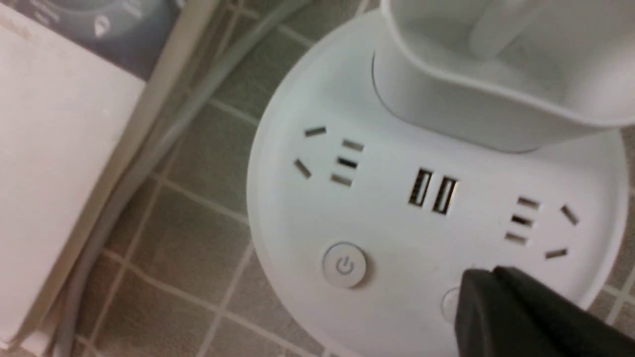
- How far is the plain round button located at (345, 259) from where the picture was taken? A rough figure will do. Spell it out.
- sixteen centimetres
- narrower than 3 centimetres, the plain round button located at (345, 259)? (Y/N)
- Y
